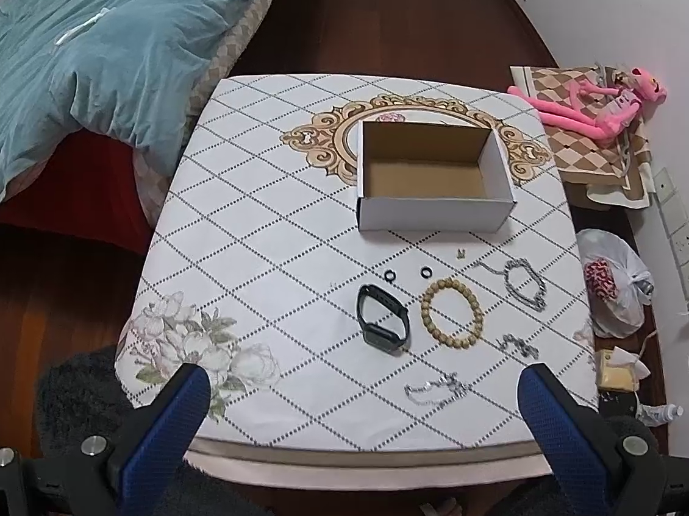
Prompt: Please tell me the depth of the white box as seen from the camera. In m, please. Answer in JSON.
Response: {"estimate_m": 0.451}

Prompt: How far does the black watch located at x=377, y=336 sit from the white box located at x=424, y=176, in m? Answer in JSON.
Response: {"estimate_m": 0.203}

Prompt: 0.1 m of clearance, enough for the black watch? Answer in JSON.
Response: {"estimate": true}

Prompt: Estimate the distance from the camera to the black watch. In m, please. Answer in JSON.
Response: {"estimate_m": 0.385}

